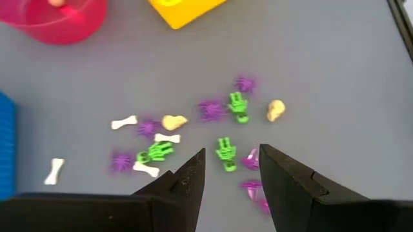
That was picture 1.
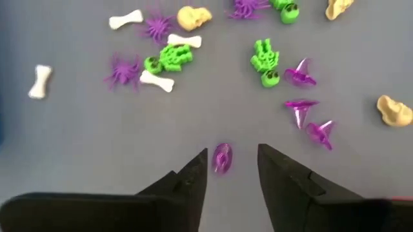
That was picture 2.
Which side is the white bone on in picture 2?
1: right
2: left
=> 2
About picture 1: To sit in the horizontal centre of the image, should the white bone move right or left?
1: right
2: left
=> 1
